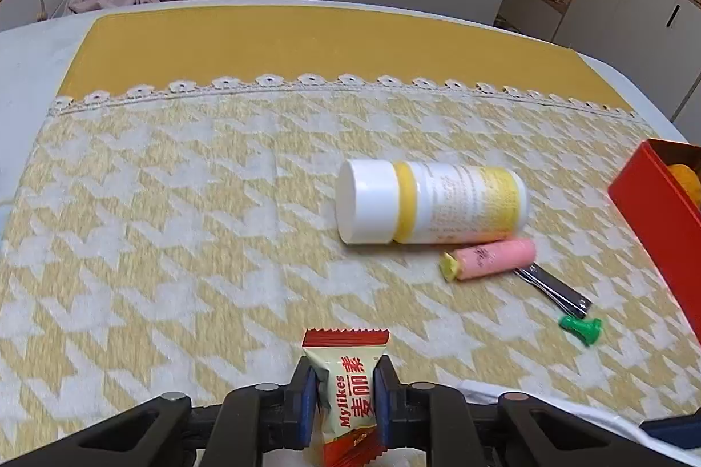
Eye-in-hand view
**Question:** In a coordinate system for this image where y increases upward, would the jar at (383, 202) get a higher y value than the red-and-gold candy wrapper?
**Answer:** yes

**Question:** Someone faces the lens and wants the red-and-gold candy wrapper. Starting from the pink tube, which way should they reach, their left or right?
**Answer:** right

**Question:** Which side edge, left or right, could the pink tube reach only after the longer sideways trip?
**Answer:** left

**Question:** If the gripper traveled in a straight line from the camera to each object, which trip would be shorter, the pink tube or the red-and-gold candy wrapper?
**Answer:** the red-and-gold candy wrapper

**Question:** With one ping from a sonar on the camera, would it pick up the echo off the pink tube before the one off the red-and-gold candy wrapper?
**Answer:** no

